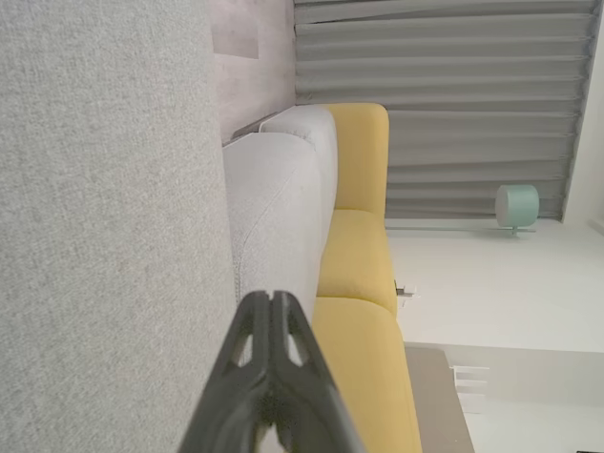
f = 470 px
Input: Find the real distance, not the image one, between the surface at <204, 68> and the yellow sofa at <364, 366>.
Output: Approx. 117 cm
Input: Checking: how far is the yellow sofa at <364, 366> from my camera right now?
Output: Approx. 137 cm
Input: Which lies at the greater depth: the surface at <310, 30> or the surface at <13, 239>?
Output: The surface at <310, 30>
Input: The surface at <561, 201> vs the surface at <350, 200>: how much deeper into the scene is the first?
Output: Approx. 81 cm
